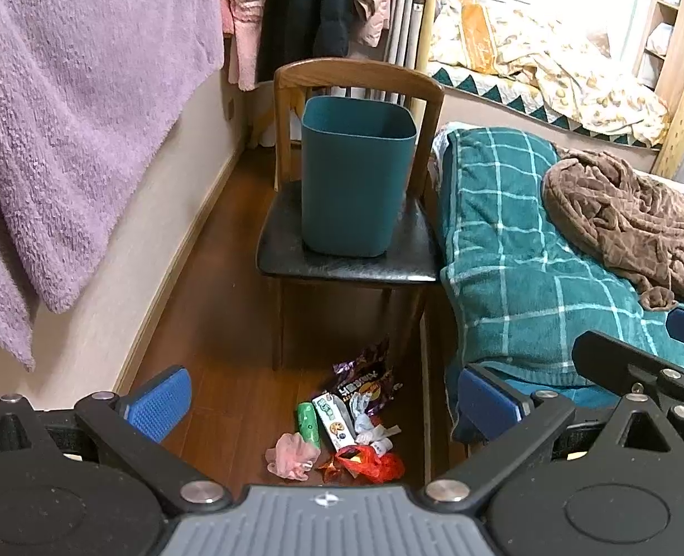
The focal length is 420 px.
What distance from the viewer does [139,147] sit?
728 mm

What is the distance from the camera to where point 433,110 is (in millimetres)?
999

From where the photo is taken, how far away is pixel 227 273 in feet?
4.772

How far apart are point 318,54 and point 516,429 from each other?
1.409 m

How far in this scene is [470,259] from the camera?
816mm

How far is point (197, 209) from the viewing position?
1.526 m

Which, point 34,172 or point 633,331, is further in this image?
point 633,331

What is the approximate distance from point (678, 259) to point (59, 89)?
1359 mm

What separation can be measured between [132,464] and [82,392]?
3.269 ft

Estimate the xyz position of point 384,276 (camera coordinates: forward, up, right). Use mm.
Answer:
(891, 3, 90)

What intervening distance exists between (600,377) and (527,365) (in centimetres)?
58.0

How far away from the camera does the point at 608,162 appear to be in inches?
39.71

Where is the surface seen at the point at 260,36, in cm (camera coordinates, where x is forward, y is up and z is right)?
(136.5, 90.8, -29.9)

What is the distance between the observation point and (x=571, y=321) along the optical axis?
24.76 inches

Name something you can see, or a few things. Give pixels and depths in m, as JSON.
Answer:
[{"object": "purple robe", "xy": [51, 92], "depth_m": 0.418}, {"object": "white carton", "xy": [336, 419], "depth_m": 1.032}, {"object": "red bag", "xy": [369, 464], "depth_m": 0.949}, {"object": "teal checked cover", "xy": [525, 254], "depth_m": 0.817}, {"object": "black-seated wooden chair", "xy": [285, 254], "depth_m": 0.902}, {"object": "teal trash bin", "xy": [355, 176], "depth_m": 0.753}]

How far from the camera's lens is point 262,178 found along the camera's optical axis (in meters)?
1.884

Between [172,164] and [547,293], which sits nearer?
[547,293]

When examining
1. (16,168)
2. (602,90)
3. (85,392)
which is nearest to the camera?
(16,168)
